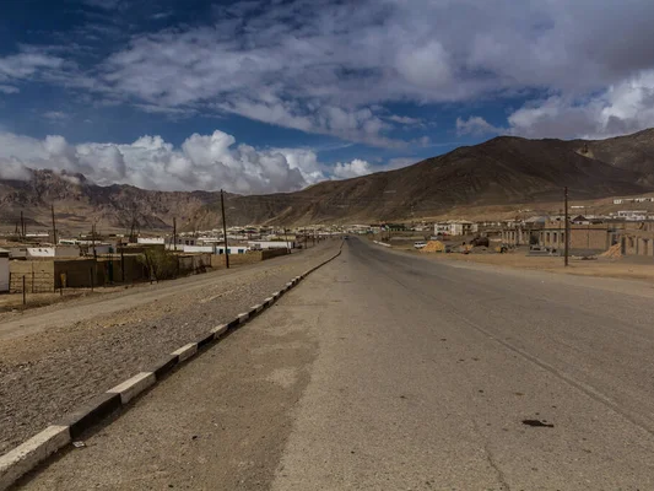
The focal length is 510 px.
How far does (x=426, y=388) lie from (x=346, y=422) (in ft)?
4.73

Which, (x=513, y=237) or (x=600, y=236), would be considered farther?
(x=513, y=237)

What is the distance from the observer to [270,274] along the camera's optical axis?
99.4ft

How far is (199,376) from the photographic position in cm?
665

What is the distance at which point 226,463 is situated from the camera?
13.0 ft

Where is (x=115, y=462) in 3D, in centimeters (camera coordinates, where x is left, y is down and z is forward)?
(165, 169, 404)

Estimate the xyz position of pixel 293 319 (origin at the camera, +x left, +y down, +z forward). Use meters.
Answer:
(0.76, 1.71, 11.82)

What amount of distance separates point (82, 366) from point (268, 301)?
780 centimetres

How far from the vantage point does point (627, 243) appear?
46.8 meters

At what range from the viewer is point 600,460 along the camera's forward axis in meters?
3.90

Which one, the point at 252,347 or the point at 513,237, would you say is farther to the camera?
the point at 513,237

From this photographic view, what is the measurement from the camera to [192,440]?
4429 mm

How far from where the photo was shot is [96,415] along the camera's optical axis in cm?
490

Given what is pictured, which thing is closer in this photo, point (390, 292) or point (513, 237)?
point (390, 292)

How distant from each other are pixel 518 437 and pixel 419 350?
3660 millimetres

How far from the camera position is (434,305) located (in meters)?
14.2

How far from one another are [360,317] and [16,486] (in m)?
8.78

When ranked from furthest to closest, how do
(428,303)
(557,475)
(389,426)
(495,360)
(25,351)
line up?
(428,303) → (25,351) → (495,360) → (389,426) → (557,475)

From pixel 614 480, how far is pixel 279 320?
28.4ft

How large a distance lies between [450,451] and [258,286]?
17111mm

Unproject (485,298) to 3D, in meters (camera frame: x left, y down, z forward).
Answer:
(-4.84, 1.64, 15.62)

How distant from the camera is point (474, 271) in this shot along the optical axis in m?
31.0

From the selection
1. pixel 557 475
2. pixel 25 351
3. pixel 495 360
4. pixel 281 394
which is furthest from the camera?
pixel 25 351
